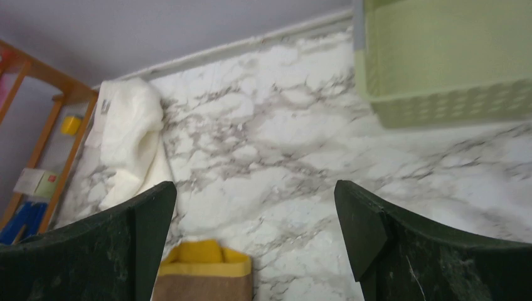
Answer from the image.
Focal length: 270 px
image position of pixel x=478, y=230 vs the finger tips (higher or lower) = lower
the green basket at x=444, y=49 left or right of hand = right
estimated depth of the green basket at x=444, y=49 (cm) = 32
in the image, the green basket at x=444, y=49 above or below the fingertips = above
